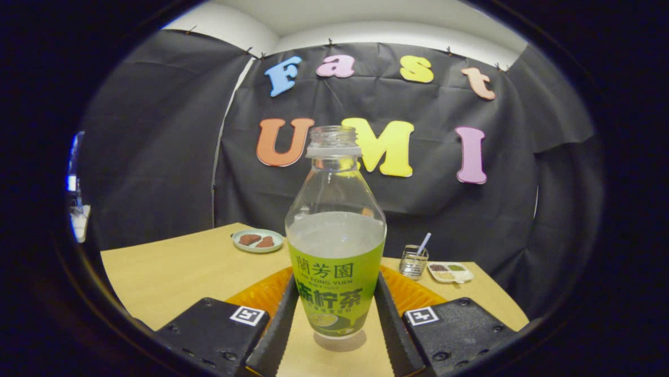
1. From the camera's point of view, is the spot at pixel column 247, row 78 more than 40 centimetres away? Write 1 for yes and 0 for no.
1
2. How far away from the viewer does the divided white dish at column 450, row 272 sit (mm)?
~433 millimetres.
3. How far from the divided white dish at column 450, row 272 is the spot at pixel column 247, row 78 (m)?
~1.679 metres.
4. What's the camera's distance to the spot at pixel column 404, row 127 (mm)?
~748 millimetres.
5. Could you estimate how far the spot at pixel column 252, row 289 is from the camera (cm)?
~9.3 centimetres.
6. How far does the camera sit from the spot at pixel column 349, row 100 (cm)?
~80.6 centimetres.
